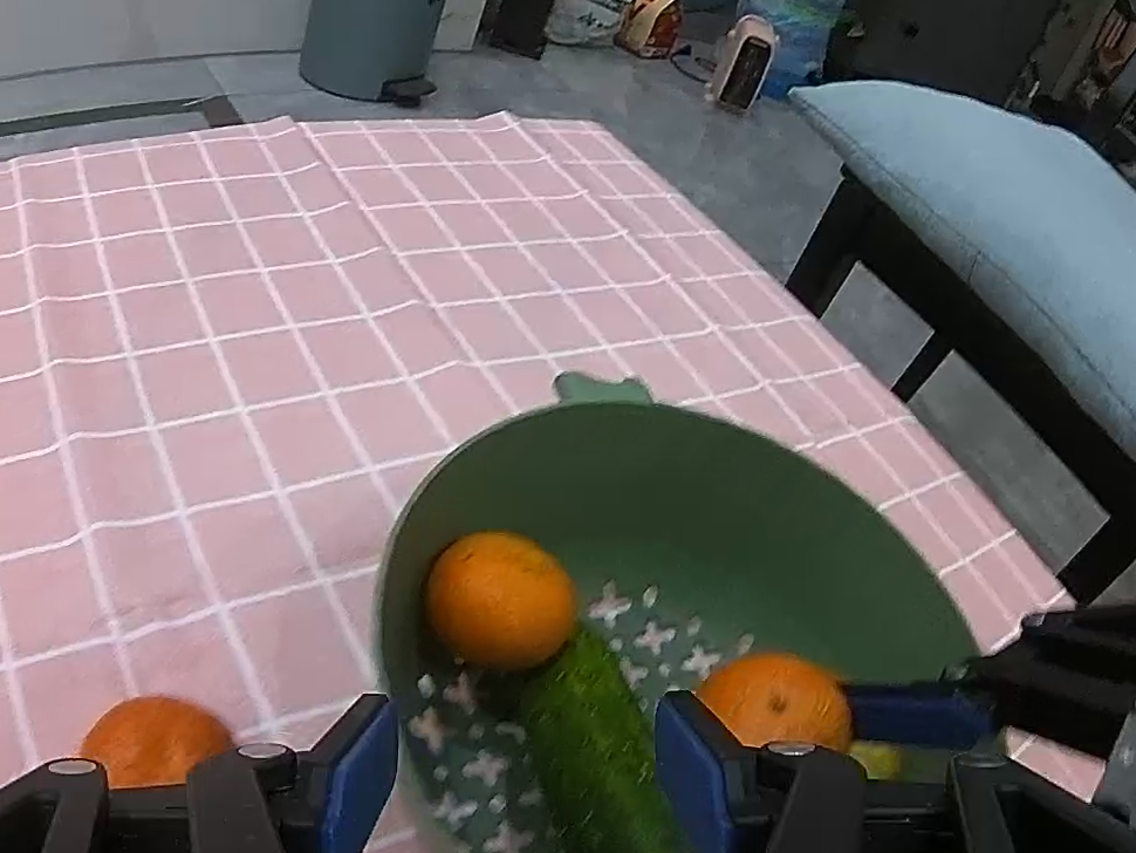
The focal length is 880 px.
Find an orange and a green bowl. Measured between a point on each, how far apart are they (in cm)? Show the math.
Orange: pixel (499, 598), depth ≈ 24.5 cm
Green bowl: pixel (707, 544), depth ≈ 32.0 cm
Offset across the image ≈ 7.6 cm
Depth offset = 32.0 − 24.5 = 7.5 cm
Total distance = √(offset across the image² + depth offset²) = √(7.6² + 7.5²) = 10.7 cm
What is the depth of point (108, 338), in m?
0.353
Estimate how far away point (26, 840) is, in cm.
7.9
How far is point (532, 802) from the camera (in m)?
0.269
